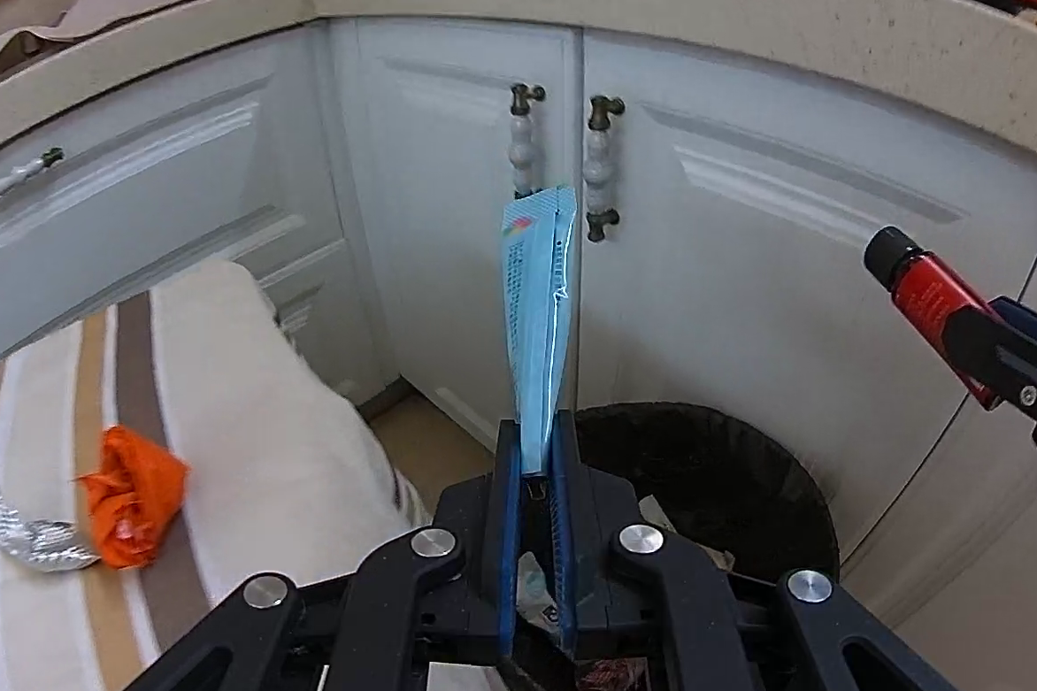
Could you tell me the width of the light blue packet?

1.6 centimetres

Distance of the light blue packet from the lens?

15.1 centimetres

